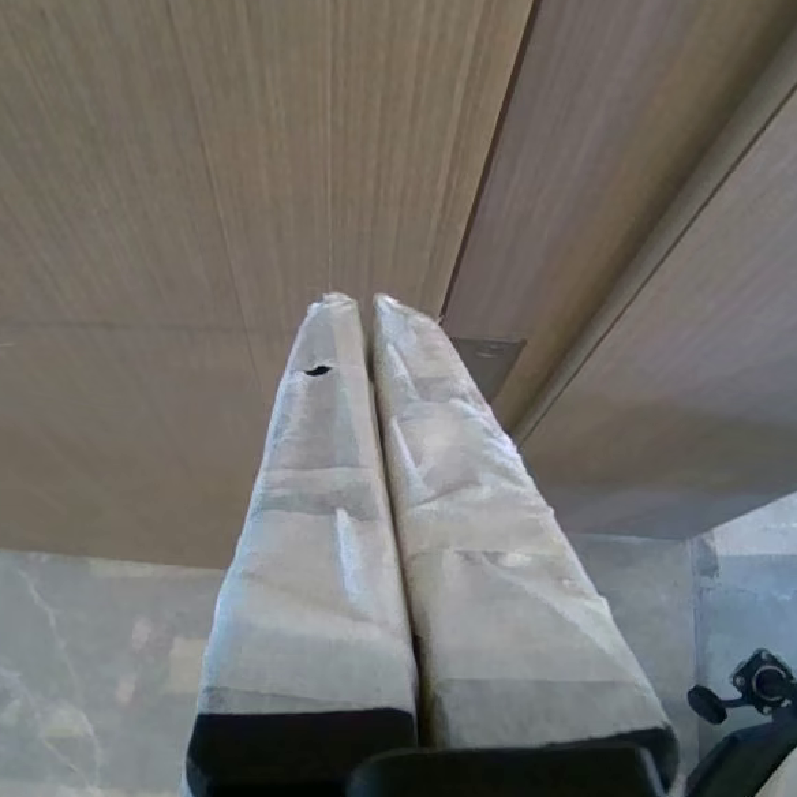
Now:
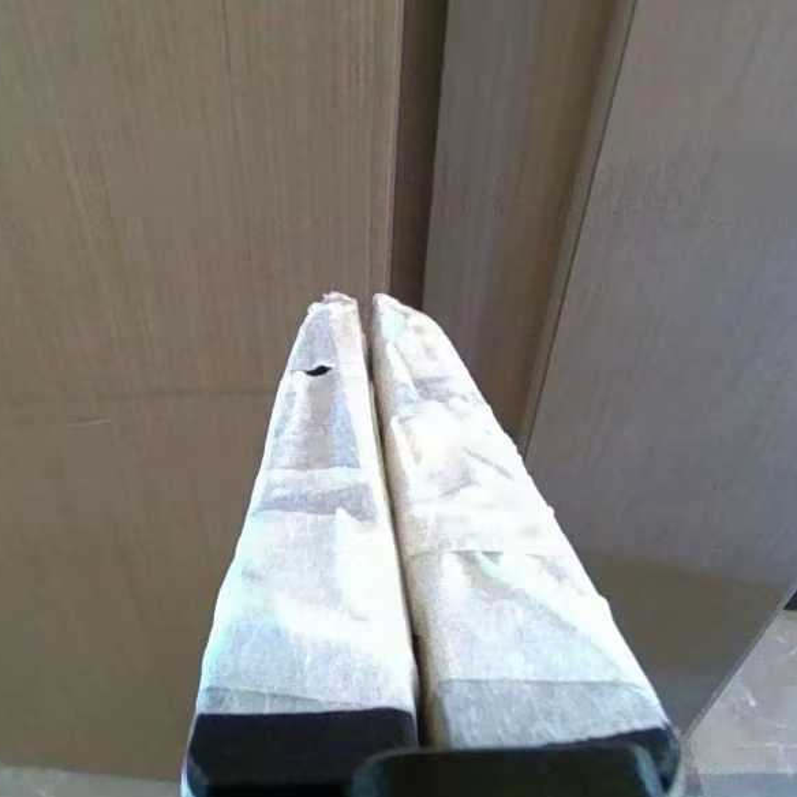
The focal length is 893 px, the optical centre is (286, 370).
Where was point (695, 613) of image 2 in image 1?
[769, 453]
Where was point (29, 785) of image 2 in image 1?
[11, 567]
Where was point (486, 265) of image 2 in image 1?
[613, 104]
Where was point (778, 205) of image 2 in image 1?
out of view
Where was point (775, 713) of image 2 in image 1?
out of view
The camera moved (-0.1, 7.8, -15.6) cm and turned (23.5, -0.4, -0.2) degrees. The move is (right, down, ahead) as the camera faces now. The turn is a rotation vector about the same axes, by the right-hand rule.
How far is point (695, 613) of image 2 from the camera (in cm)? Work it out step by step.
In image 1: (769, 453)
Lens distortion: small
Corrected for the turn = (769, 453) rotated by (-23.5, 0.4, 0.2) degrees = (843, 865)
Shift in y = 865 - 613 = 252 px
Pixels from centre = 865 - 370 = 495 px
Depth = (focal length × move down - pixels from centre × move ahead) / shift = (893 × 7.8 - 495 × (-15.6)) / 252 = (6965.4 - (-7722)) / 252 = 14687.4 / 252 = 58.3 cm
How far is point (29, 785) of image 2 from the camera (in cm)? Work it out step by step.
In image 1: (11, 567)
Lens distortion: small
Corrected for the turn = (11, 567) rotated by (-23.5, 0.4, 0.2) degrees = (-39, 1015)
Shift in y = 1015 - 785 = 230 px
Pixels from centre = 1015 - 370 = 645 px
Depth = (focal length × move down - pixels from centre × move ahead) / shift = (893 × 7.8 - 645 × (-15.6)) / 230 = (6965.4 - (-10062)) / 230 = 17027.4 / 230 = 74.0 cm
